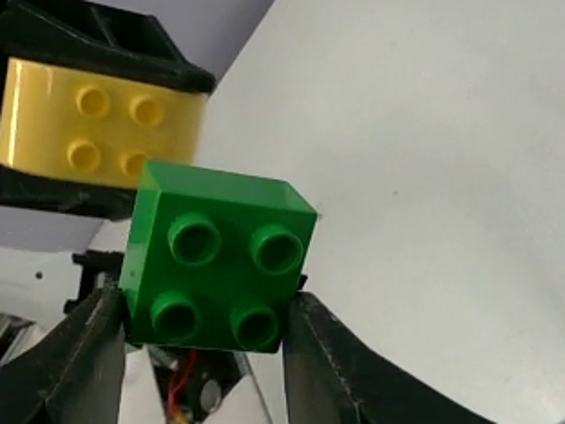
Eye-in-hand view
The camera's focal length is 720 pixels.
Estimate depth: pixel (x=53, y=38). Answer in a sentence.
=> It's 0.223 metres away.
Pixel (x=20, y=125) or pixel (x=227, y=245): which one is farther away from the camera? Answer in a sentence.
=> Pixel (x=20, y=125), it's more distant.
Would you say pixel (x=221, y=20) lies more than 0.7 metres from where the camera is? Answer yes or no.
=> yes
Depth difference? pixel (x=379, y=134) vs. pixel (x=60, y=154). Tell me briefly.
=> 0.408 metres, approximately.
